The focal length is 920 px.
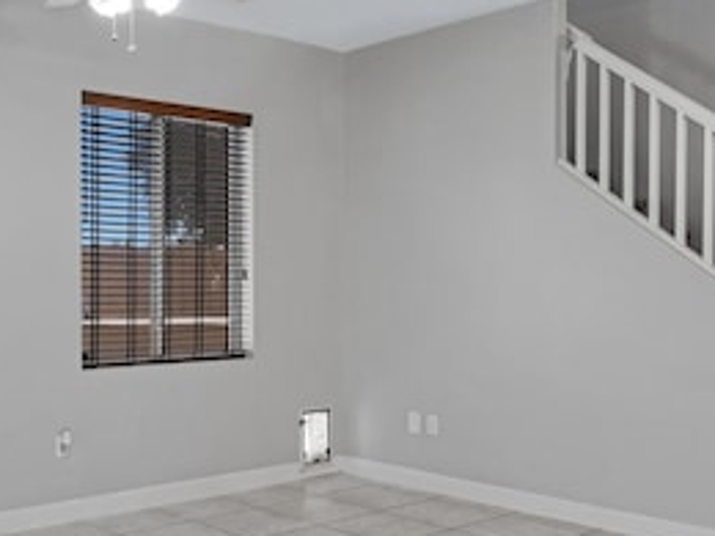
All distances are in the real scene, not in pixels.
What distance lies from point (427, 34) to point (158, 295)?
220 centimetres

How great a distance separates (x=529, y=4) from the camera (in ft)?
17.0

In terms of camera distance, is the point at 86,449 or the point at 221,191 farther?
the point at 221,191

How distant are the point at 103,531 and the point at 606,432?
99.6 inches

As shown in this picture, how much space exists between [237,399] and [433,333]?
120 cm

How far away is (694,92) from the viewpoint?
5993 millimetres

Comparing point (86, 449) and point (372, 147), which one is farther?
point (372, 147)

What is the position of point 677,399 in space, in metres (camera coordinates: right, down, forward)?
(1.44, 0.62, 4.70)

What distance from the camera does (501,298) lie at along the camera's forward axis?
17.4 ft

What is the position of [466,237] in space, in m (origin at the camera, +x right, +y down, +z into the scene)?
(0.58, -0.17, 5.44)

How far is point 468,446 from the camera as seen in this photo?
5417 mm

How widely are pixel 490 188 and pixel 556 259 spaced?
1.80 feet

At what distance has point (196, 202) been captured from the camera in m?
5.27

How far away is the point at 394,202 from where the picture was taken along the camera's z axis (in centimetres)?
576

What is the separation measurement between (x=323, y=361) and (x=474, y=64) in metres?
1.98

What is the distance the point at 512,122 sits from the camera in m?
5.25

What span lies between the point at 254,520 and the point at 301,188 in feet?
6.80

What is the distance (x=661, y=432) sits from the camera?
4.75 metres

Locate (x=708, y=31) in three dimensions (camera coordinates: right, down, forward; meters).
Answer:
(1.98, -1.38, 5.98)

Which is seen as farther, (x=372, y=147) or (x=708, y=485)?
(x=372, y=147)

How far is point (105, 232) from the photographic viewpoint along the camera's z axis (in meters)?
4.77
